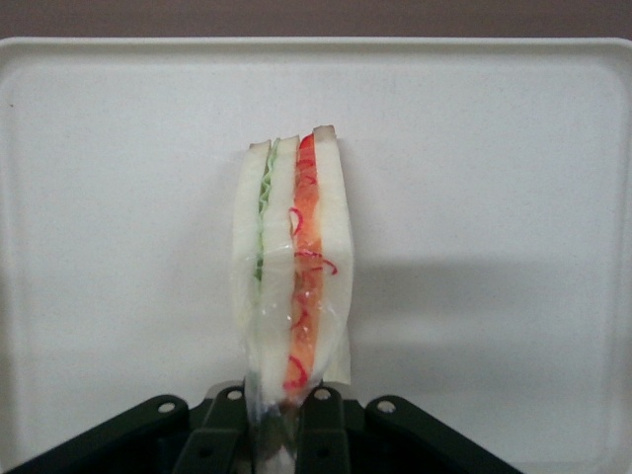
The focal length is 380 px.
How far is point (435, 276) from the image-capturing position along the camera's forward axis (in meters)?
0.22

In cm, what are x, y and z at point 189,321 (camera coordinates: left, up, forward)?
(7.6, -4.7, 22.5)

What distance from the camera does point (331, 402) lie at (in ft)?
0.37

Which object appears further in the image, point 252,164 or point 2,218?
point 2,218

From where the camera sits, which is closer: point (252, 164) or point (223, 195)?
point (252, 164)

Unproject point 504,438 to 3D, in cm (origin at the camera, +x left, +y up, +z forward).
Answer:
(-11.3, -12.0, 23.3)

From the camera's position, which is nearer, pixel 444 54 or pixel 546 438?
pixel 444 54

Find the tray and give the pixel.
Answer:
(494,197)

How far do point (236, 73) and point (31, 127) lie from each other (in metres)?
0.12

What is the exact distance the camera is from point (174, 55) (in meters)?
0.21

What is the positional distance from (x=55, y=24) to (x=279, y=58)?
0.12 m

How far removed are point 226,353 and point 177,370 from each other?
0.104 feet

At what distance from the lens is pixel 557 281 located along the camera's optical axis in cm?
22.4

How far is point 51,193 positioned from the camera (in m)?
0.22

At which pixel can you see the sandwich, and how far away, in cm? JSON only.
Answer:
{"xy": [294, 268], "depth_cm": 13.5}

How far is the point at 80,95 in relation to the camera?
21.3 cm

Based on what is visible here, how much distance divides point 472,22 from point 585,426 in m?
0.25

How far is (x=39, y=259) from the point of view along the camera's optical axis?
22.1cm

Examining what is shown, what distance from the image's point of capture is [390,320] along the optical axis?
225mm
